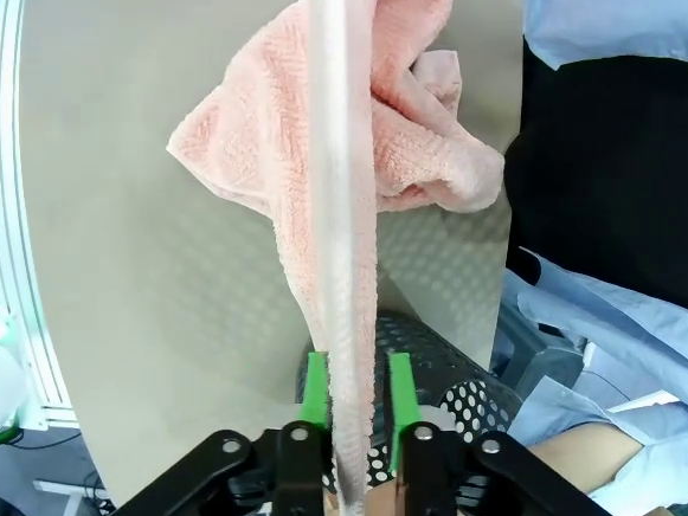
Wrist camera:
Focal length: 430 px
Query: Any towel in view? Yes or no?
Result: yes
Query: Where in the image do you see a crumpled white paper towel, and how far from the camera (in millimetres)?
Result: I can't see the crumpled white paper towel here.
